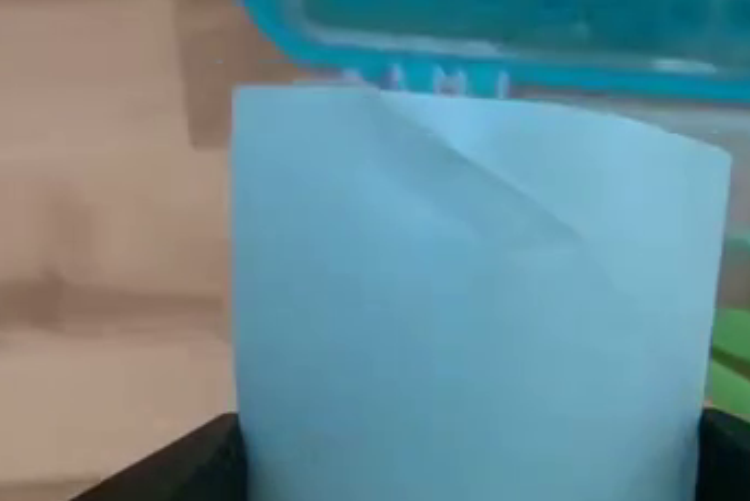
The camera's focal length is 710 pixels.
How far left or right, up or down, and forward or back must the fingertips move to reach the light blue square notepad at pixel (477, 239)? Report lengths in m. 0.003 left, 0.036 up, 0.019 back
